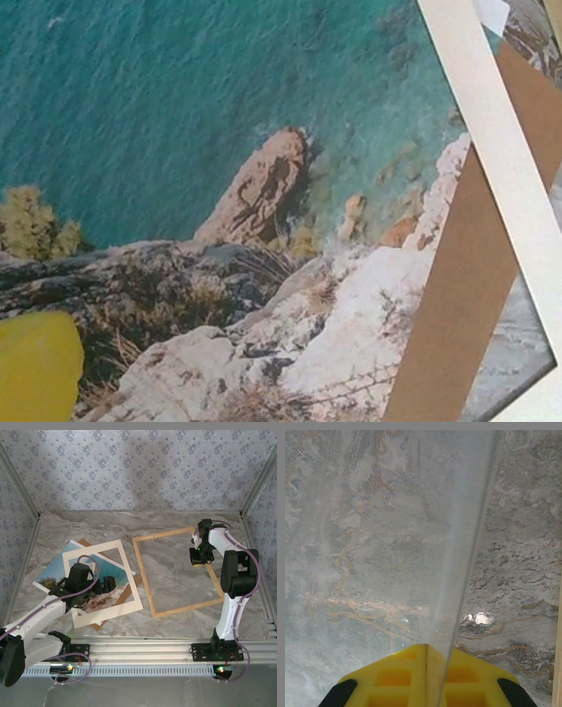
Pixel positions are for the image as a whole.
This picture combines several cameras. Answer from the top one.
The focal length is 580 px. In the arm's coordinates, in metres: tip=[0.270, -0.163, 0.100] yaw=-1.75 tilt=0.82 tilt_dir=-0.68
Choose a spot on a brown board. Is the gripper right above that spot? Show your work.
Brown board: at (475, 259)
Spot straight below the gripper: (224, 314)
Error right in the picture ≈ 0.090 m
Error up in the picture ≈ 0.016 m
Picture right, in the arm's axes = (cos(yaw), sin(yaw)) = (cos(-1.75), sin(-1.75)) = (-0.178, -0.984)
Picture up, in the arm's axes = (-sin(yaw), cos(yaw)) = (0.984, -0.178)
Move = error right * picture right + error up * picture up = 0.090 * (-0.178, -0.984) + 0.016 * (0.984, -0.178) = (0.000, -0.091) m
Goal = tip + move = (0.270, -0.163) + (0.000, -0.091) = (0.270, -0.254) m
Length of the move = sqrt(0.000^2 + (-0.091)^2) = 0.091 m
Lined up (within 0.02 m)? 0.091 >= 0.02, so no
